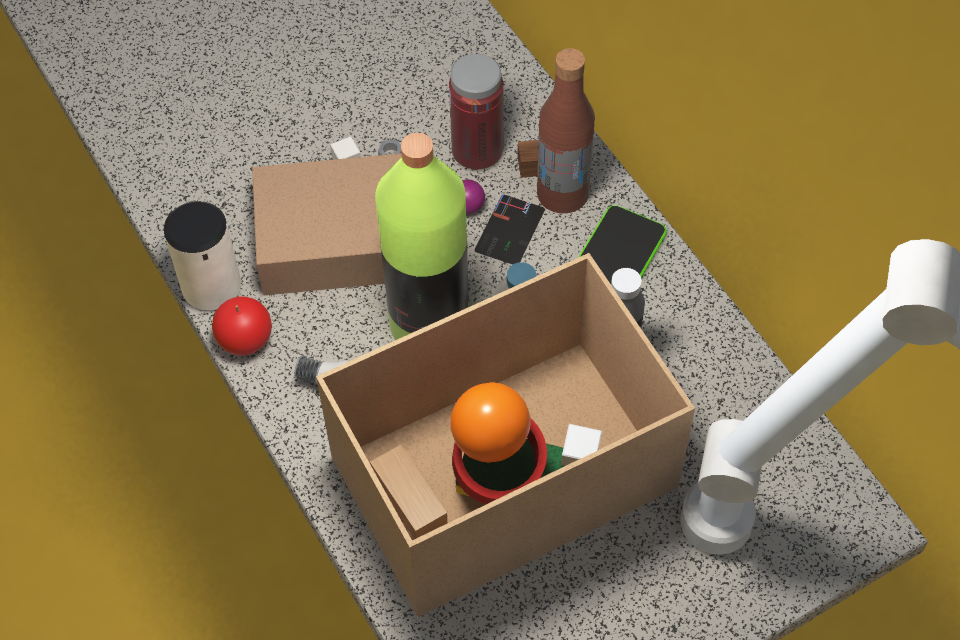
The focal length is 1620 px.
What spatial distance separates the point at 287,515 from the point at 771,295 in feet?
2.82

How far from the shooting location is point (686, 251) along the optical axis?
1822 mm

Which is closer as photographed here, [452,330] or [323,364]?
[452,330]

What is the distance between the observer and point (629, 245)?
181.7 centimetres

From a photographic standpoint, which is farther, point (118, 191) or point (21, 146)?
point (21, 146)

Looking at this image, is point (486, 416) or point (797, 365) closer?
point (486, 416)

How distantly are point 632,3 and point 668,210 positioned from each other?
470mm

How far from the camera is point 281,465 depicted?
168.6cm

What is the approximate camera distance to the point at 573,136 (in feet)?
5.68

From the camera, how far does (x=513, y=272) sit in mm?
1647

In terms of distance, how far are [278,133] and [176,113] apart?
128mm

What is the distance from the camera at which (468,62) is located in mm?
1785

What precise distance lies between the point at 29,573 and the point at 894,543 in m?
1.34

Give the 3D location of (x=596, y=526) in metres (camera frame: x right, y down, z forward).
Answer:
(0.118, 0.209, 1.641)

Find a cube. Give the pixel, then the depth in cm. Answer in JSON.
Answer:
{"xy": [528, 158], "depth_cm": 185.6}

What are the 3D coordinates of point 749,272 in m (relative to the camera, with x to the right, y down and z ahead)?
(0.444, -0.078, 2.673)

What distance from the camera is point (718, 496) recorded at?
5.021ft

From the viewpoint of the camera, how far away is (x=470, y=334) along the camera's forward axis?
161.9 cm

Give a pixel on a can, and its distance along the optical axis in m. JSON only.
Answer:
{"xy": [202, 254], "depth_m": 1.691}
